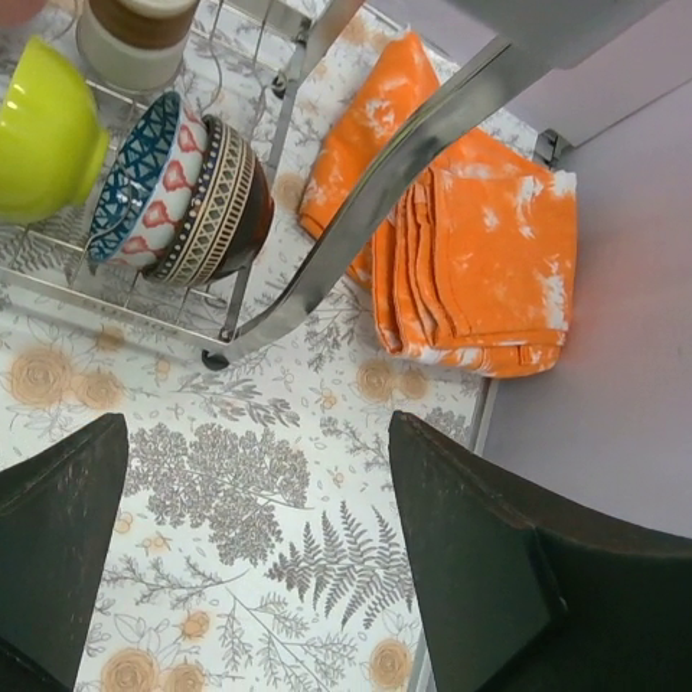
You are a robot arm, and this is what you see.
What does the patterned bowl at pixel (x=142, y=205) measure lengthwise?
Approximately 0.099 meters.

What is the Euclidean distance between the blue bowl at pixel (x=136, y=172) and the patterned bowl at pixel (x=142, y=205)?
Approximately 0.024 meters.

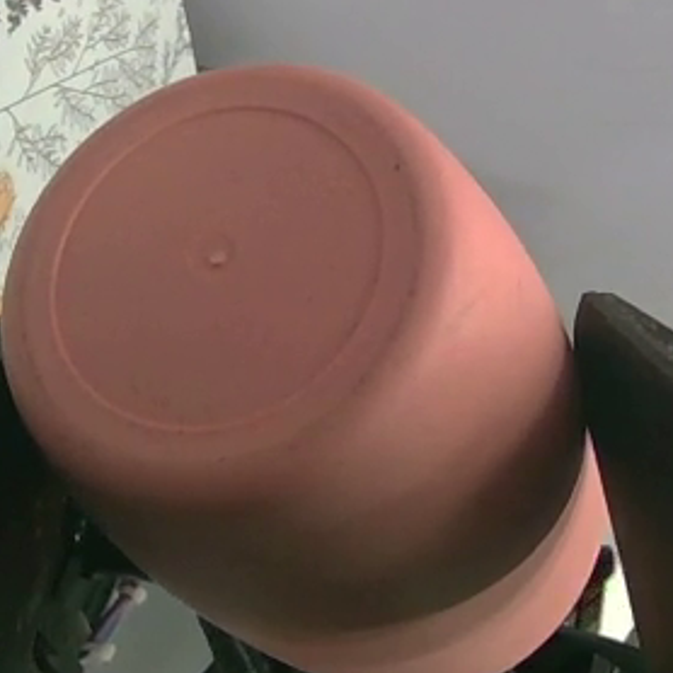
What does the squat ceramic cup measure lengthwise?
Approximately 0.093 meters.

